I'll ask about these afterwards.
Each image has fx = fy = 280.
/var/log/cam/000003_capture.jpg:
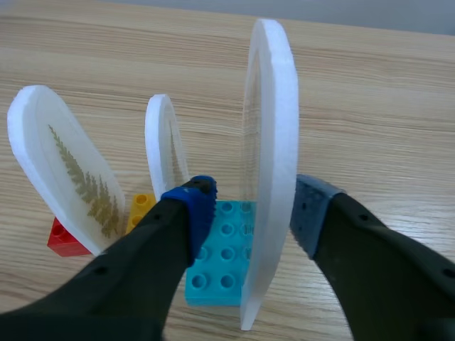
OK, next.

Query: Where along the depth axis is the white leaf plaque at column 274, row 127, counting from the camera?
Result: Approx. 82 mm
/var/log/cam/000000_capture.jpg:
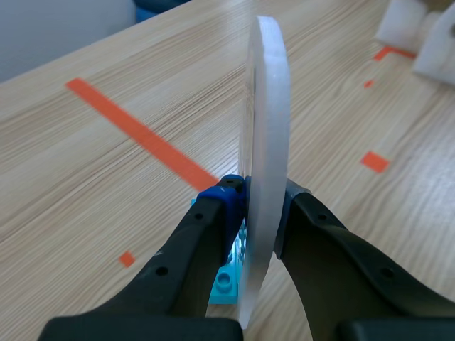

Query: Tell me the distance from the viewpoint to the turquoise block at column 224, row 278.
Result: Approx. 185 mm
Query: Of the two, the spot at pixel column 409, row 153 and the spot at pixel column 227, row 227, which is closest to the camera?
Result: The spot at pixel column 227, row 227
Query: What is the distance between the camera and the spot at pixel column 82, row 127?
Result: Approx. 277 mm
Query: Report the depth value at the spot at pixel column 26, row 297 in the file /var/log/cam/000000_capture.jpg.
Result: Approx. 179 mm
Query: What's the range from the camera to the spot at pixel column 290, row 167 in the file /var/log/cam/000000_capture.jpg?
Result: Approx. 241 mm
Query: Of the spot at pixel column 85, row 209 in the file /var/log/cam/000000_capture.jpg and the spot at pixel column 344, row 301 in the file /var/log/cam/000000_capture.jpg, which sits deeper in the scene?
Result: The spot at pixel column 85, row 209 in the file /var/log/cam/000000_capture.jpg
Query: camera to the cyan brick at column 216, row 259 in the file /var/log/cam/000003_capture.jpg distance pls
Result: Approx. 148 mm
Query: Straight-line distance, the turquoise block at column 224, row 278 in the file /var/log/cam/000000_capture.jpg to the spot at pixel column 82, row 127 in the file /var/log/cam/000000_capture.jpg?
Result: Approx. 207 mm
